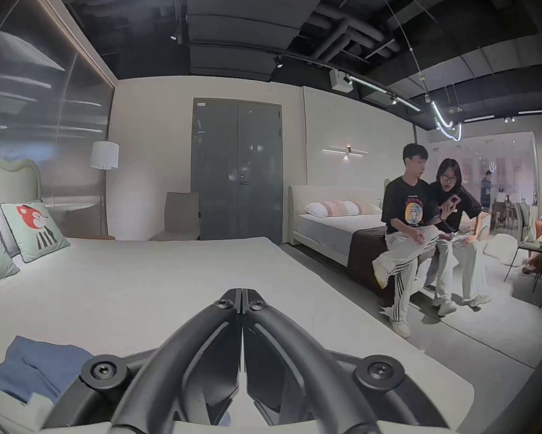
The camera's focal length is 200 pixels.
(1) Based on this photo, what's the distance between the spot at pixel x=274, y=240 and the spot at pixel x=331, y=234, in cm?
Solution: They're about 126.8 centimeters apart.
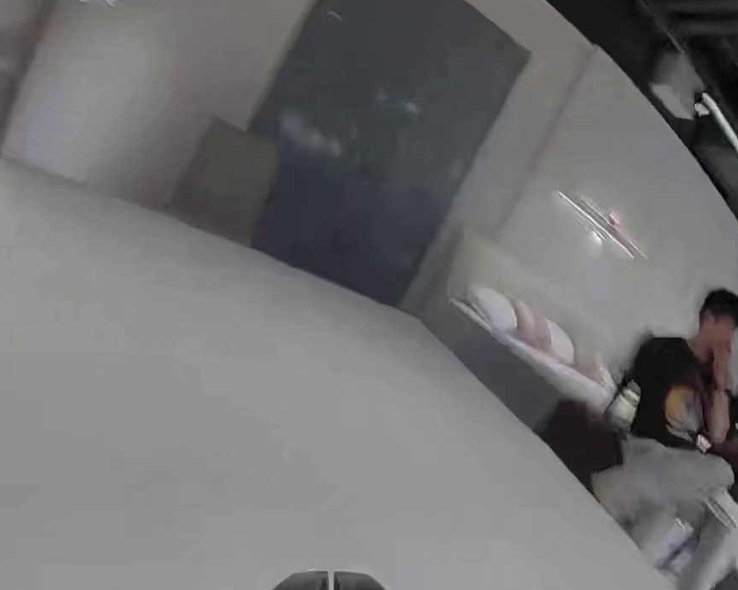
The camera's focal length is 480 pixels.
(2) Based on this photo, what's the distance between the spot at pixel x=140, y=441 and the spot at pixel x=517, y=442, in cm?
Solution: They're about 75.0 centimeters apart.
